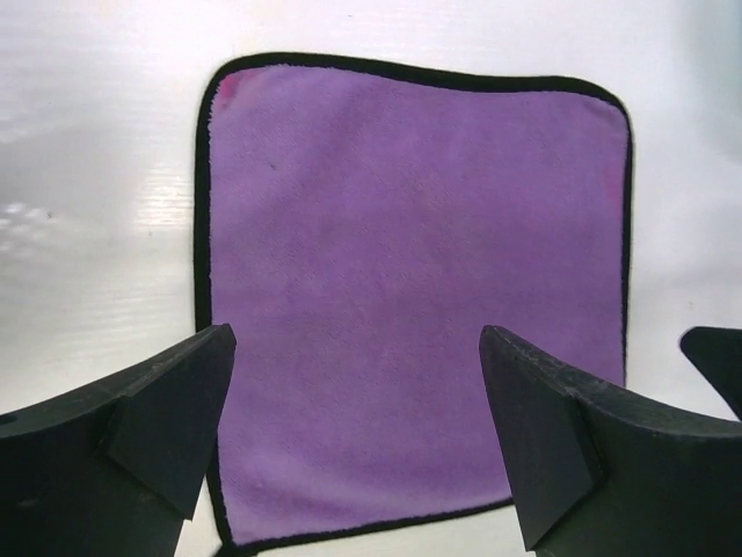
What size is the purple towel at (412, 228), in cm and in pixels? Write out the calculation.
Real size ≈ 28.2 cm
Opposite edges: (408, 522), (415, 69)
Apparent size = sqrt((415 - 408)^2 + (522 - 69)^2) = 453 px
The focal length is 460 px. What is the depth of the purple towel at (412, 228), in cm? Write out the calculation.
Distance = focal length * real size / apparent size = 460 * 28.2 / 453 = 28.6 cm
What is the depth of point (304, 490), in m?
0.270
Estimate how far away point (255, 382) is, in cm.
25.6
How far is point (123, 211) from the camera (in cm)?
22.9
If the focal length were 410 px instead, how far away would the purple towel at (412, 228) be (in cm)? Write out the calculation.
Distance = focal length * real size / apparent size = 410 * 28.2 / 453 = 25.5 cm
